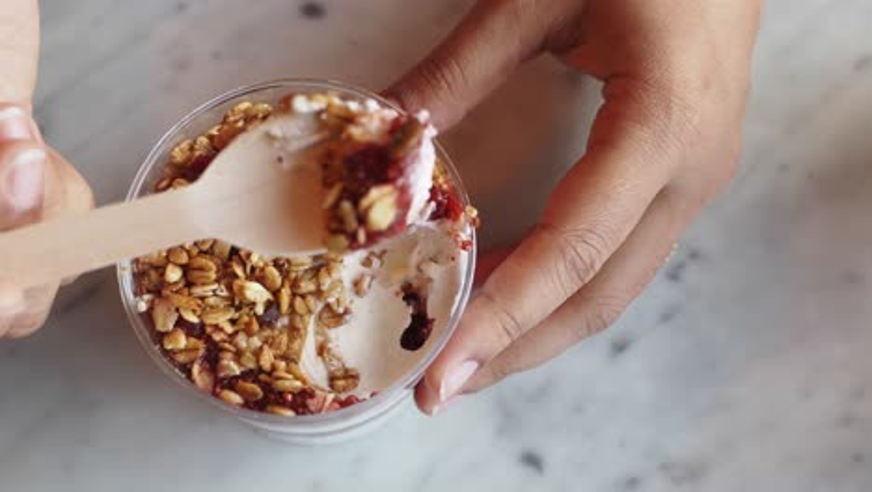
Checking: how far is the spot at x=381, y=15 from my camera right now?
1. 17.4 inches
2. 38.5 inches
3. 57.2 inches
4. 25.9 inches
=> 1. 17.4 inches
Tell me how far it is between the clear plastic cup at x=259, y=420 and the spot at x=545, y=284.
1. 2.1 inches
2. 3.2 inches
=> 2. 3.2 inches
How far does the clear plastic cup at x=259, y=420 lie from the point of view of this shot?
1. 14.7 inches
2. 29.6 inches
=> 1. 14.7 inches
What is the distance between the camera and the spot at x=647, y=258?
1. 16.2 inches
2. 9.7 inches
=> 1. 16.2 inches
What is the distance between the camera and the spot at x=545, y=284?
1. 15.0 inches
2. 29.5 inches
=> 1. 15.0 inches
How far from the camera would you say the spot at x=686, y=172 is?
1. 15.9 inches
2. 7.7 inches
3. 3.7 inches
4. 32.9 inches
=> 1. 15.9 inches
